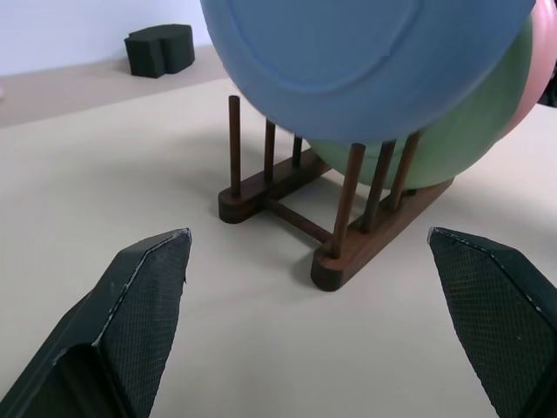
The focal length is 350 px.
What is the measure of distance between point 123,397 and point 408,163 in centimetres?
22.2

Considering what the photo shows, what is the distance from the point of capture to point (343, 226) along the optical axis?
203 millimetres

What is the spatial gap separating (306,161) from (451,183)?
0.138m

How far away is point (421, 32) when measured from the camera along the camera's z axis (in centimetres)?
13.4

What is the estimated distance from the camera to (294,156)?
0.308 metres

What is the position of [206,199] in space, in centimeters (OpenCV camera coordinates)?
(-6.1, -0.8, 28.8)

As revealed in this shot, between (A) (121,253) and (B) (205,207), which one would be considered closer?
(A) (121,253)

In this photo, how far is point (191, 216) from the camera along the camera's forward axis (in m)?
0.268

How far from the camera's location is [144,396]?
67 millimetres

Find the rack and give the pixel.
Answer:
[349,235]

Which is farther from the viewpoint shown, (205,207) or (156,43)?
(156,43)

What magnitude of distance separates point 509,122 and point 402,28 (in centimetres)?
13.3

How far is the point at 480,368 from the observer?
0.077 meters

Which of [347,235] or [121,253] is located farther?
[347,235]

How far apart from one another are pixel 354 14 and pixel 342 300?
0.152m

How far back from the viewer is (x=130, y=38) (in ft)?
1.745

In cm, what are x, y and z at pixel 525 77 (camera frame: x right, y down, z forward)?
(14.2, -7.7, 19.9)

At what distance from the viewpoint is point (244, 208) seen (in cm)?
26.5
